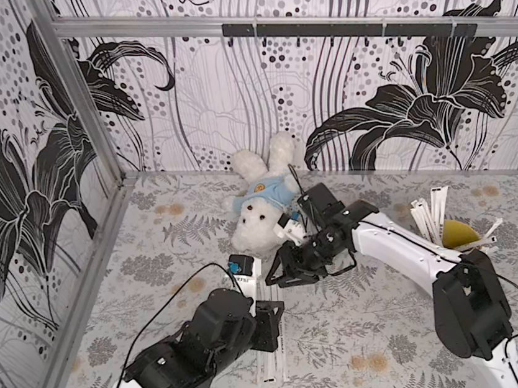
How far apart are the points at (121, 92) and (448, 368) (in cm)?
94.6
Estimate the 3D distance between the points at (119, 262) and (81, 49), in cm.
47.9
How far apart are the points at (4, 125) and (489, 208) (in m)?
1.083
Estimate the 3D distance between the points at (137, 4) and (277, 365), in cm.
77.7
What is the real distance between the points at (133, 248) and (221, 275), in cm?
52.3
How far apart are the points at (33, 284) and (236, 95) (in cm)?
60.1
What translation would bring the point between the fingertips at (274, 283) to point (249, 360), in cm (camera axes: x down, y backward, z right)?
15.2, 2.4, -4.8
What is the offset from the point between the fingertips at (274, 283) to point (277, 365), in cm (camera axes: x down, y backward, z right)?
15.6, 3.6, 1.0
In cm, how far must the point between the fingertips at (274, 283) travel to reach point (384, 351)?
26.3
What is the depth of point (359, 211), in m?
0.768
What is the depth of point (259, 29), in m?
0.925
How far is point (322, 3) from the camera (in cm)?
92.7
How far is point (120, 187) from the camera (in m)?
1.254
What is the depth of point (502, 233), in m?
1.105
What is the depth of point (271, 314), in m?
0.669
